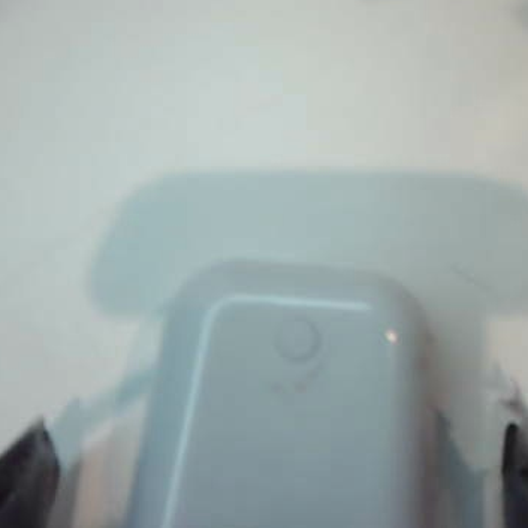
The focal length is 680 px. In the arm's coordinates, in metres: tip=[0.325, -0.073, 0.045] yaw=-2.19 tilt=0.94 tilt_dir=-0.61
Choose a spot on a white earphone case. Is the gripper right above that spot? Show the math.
White earphone case: pixel (284, 419)
Going straight down, the gripper lands at: (276, 451)
Offset right in the picture ≈ 0.001 m
Offset up in the picture ≈ 0.004 m
Picture right, in the arm's axes = (cos(yaw), sin(yaw)) = (cos(-2.19), sin(-2.19)) = (-0.580, -0.814)
Picture up, in the arm's axes = (-sin(yaw), cos(yaw)) = (0.814, -0.580)
Move = offset right × picture right + offset up × picture up = 0.001 × (-0.580, -0.814) + 0.004 × (0.814, -0.580) = (0.003, -0.003) m
New position = tip + move = (0.325, -0.073) + (0.003, -0.003) = (0.328, -0.076) m
Distance to move = √(0.003² + (-0.003)²) = 0.004 m
Lined up (within 0.02 m)? 0.004 < 0.02, so yes
